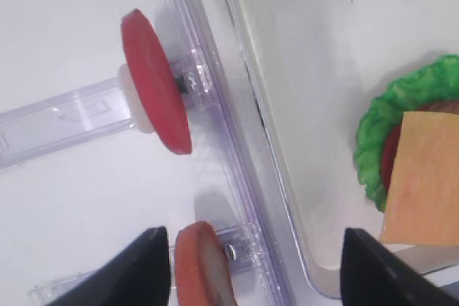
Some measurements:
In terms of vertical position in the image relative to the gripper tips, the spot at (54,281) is further down.
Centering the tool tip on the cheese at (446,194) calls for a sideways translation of 4.8 inches to the right.
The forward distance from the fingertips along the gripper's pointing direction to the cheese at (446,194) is 4.6 inches.
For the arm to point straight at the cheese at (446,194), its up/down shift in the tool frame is 1.7 inches down.
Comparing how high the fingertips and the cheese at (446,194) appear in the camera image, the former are lower.
